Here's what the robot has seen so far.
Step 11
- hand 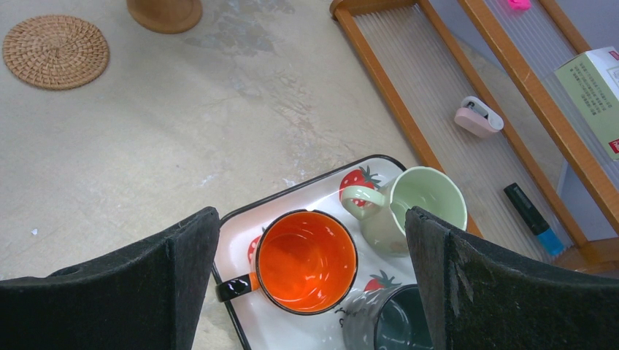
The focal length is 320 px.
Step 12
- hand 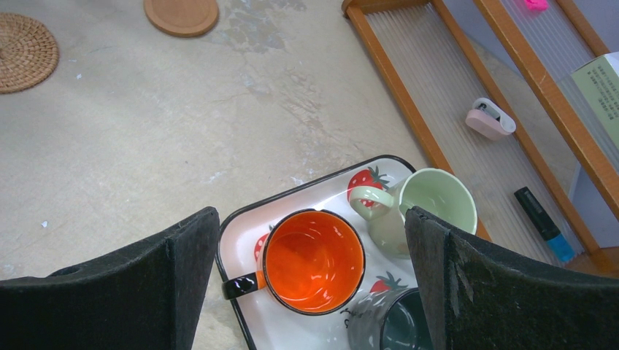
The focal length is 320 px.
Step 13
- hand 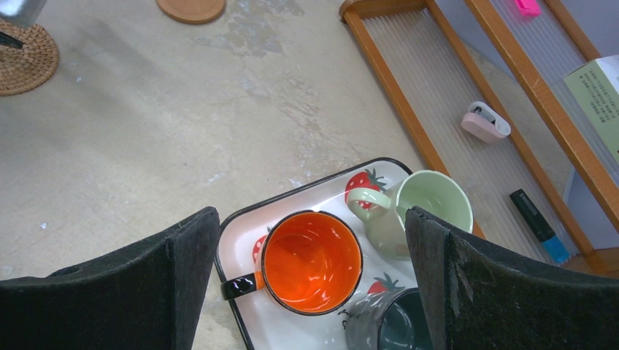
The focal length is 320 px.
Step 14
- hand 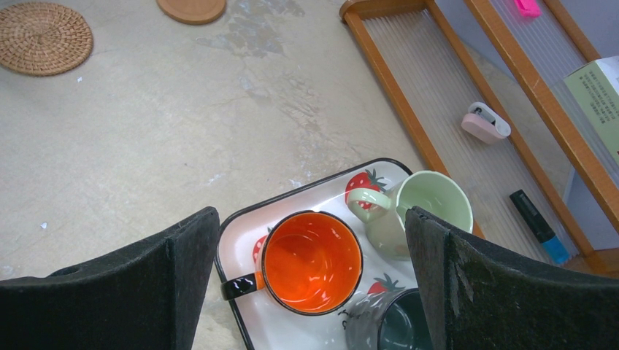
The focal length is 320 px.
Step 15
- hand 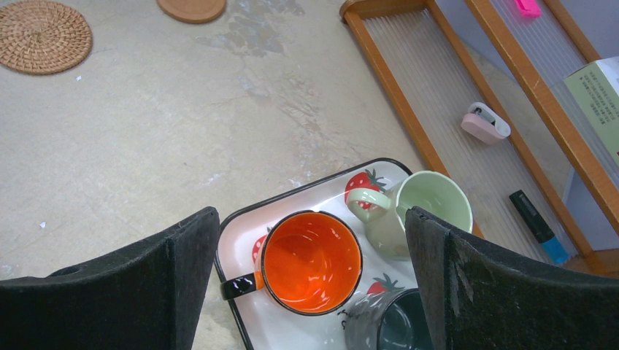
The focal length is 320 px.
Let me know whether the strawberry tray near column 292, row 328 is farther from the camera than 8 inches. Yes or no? yes
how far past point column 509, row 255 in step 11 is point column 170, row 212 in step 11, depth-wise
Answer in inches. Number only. 9.6
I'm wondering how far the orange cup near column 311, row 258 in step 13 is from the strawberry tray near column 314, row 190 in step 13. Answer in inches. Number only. 3.1
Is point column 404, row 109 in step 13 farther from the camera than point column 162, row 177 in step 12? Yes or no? yes
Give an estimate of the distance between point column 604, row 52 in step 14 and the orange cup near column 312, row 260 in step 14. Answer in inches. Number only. 17.2
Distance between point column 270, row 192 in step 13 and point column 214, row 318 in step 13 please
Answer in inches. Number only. 5.6
